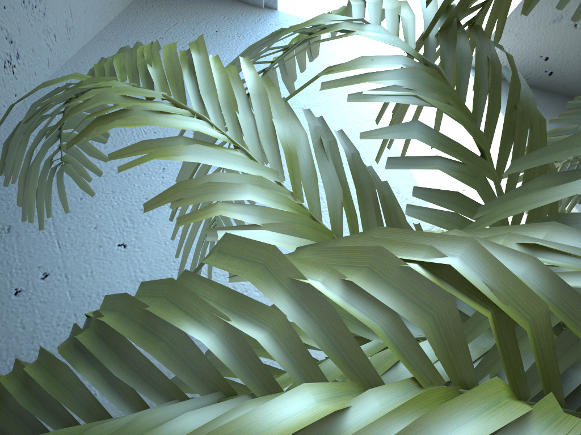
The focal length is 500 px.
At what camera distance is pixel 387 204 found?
1.21ft

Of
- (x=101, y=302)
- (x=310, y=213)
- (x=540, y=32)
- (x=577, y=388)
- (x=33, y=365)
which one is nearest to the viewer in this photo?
(x=33, y=365)

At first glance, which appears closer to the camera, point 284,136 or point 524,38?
point 284,136

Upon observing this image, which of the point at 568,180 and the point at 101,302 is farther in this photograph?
the point at 101,302

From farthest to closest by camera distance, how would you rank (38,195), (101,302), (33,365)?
(101,302) → (38,195) → (33,365)

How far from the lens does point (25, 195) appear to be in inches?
22.4

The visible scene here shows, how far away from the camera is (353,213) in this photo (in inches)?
13.8

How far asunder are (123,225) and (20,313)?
0.80 feet

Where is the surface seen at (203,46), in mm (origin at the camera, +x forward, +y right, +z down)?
(378, -65, -128)

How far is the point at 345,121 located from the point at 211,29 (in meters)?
0.54

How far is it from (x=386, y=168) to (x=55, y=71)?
120cm

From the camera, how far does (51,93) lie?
407 millimetres

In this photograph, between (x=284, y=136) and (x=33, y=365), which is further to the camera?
(x=284, y=136)

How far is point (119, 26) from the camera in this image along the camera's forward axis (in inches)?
57.5

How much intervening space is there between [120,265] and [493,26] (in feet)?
2.42

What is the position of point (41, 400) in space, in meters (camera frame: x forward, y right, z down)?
(0.18, -0.09, 0.07)

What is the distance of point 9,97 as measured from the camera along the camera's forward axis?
1121 millimetres

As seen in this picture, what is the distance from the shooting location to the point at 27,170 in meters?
0.53

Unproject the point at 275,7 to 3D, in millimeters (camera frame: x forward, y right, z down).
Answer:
(1700, -51, -712)

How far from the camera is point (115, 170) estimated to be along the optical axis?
1.08m

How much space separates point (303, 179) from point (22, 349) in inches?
25.9

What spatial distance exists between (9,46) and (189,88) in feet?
3.02

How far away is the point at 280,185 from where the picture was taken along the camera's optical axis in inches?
13.6
